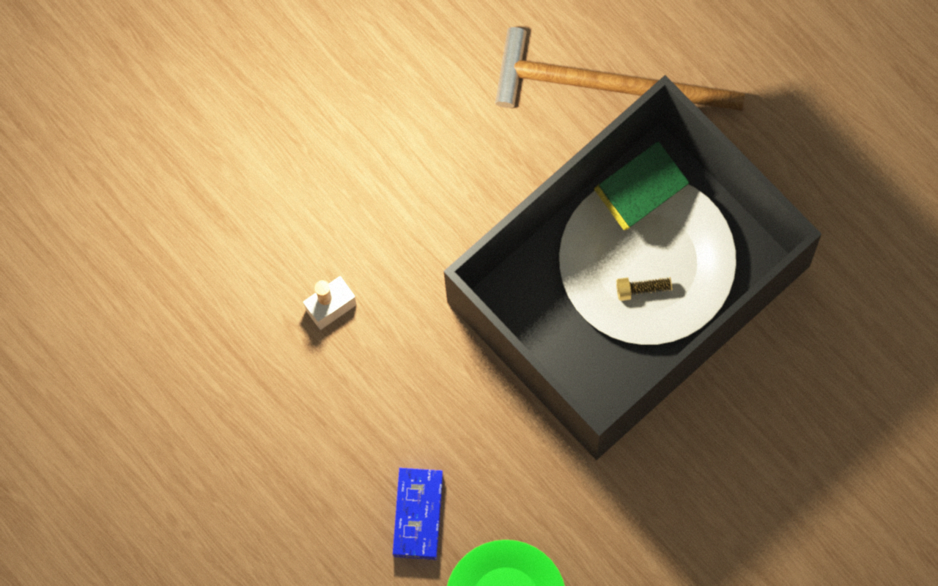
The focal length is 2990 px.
So how far is the spot at pixel (514, 243) from the cylinder at (323, 292) in meters? Tell me briefly.
=> Straight line: 0.28 m.
What's the distance to the spot at pixel (931, 80) from the camera position in meters? Tell me briefly.
=> Approximately 4.16 m.
What's the range from the camera to the sponge at (641, 186) in meters? Tell me briefly.
=> 4.06 m or so.
Say whether the cylinder at (323, 292) is located less than 9 m from the camera that shot this. Yes or no?
=> Yes
the depth at the box at (418, 513) in meters? Tell me briefly.
=> I'd estimate 4.00 m.
So how far away from us is the plate at (644, 253) in this picture in meters? Tell me briefly.
=> Maybe 4.10 m.
What depth would a depth sensor at the camera report for the spot at pixel (619, 221) in meters? Tell me briefly.
=> Close to 4.06 m.
